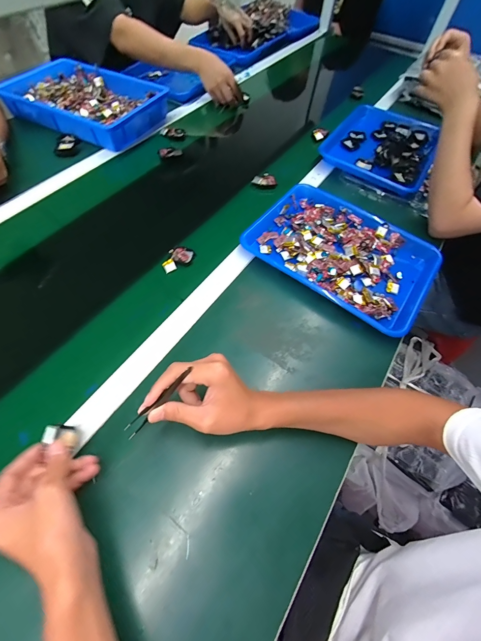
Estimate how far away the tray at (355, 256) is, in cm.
55.9
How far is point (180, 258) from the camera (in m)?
0.544
